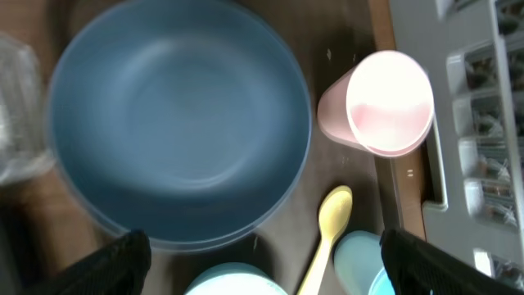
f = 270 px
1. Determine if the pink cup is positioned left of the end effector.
nope
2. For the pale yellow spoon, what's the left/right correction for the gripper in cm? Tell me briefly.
Something like 7.7 centimeters to the right.
